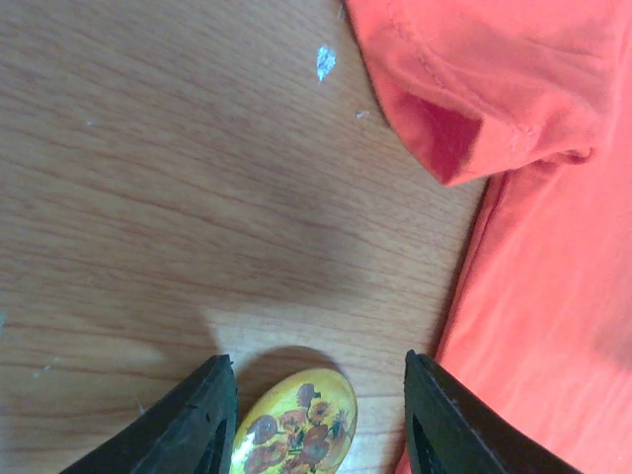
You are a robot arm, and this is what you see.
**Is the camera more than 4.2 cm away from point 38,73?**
Yep

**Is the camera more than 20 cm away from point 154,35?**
Nope

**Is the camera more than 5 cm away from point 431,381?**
Yep

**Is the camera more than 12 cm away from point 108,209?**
Nope

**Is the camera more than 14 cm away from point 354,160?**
Nope

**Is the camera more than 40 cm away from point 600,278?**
Nope

